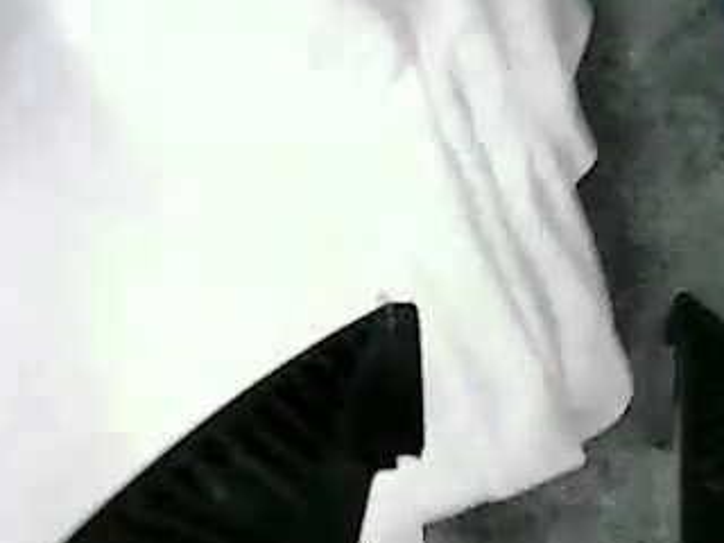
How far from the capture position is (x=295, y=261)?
22.6cm

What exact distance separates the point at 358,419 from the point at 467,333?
0.362 feet

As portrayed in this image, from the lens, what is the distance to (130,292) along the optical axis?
23.1 cm

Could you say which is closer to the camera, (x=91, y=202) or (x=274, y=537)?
(x=274, y=537)

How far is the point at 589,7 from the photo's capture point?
211 mm

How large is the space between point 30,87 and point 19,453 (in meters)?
0.082

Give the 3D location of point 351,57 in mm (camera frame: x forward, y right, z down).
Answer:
(208, -2, -44)

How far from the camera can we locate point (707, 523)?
0.091 m

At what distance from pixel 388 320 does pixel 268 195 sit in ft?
0.317

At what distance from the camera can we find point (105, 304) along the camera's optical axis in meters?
0.232

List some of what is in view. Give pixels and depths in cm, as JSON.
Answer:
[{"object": "folded white shirt", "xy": [170, 157], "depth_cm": 22.3}]

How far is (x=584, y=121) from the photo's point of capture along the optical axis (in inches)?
8.66

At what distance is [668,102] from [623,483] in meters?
0.091

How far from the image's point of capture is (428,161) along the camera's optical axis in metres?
0.213

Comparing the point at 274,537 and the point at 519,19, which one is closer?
the point at 274,537

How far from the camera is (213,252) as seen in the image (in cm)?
22.7

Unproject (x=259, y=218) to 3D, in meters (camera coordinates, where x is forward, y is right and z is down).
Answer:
(0.224, -0.022, -0.012)

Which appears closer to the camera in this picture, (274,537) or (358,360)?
(274,537)
